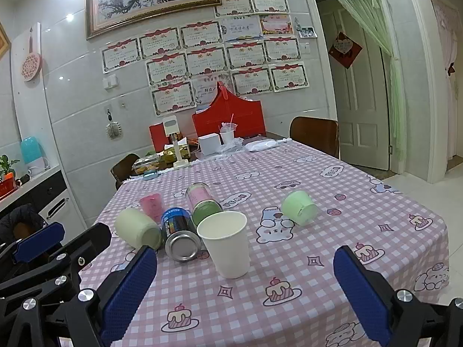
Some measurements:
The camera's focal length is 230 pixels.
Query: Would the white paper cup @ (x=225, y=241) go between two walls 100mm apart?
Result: Yes.
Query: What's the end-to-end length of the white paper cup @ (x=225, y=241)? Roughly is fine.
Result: Probably 104mm.
